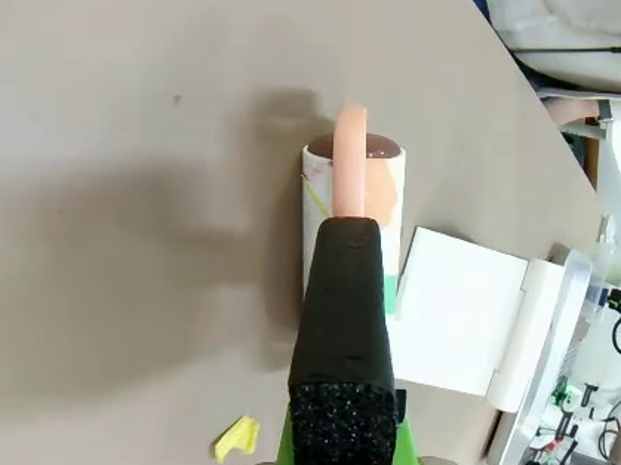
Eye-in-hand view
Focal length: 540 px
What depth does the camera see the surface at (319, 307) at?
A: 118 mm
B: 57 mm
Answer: A
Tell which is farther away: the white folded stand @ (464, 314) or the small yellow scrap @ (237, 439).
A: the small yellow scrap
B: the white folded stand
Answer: B
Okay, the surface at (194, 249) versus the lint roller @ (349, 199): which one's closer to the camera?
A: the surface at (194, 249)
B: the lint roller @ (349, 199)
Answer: B
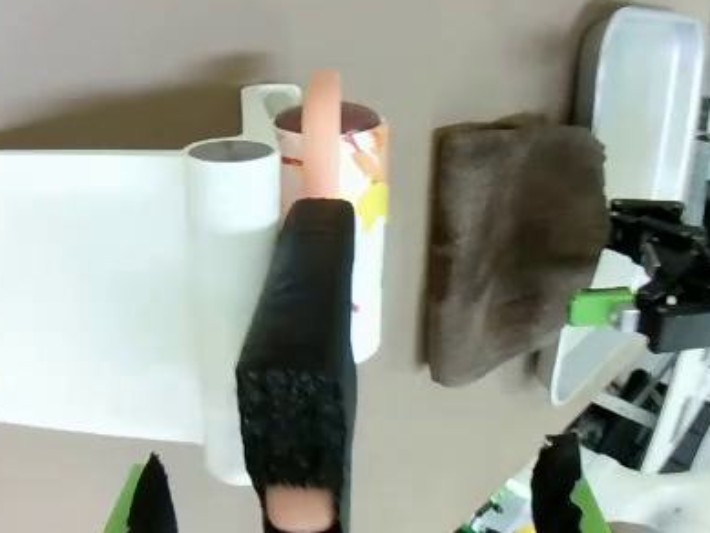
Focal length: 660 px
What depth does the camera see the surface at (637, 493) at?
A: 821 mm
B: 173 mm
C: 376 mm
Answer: A
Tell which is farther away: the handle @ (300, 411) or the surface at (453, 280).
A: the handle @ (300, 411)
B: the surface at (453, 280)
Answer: B
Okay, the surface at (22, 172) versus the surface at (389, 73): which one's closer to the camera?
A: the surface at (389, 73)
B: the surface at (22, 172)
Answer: B
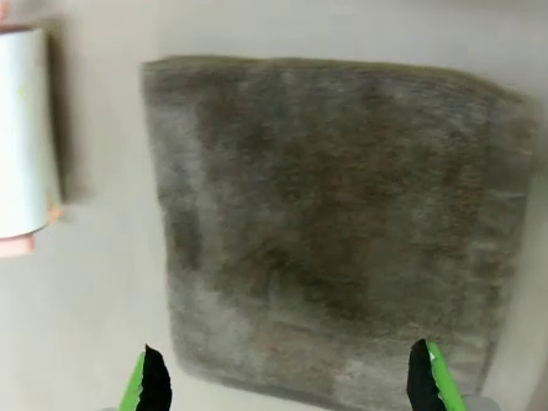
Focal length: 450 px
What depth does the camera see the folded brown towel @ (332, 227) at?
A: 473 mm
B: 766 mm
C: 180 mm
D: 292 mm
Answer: C
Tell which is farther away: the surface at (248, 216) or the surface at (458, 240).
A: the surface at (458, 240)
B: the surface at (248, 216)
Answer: B
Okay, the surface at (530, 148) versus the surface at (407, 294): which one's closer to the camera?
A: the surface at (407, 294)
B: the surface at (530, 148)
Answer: B
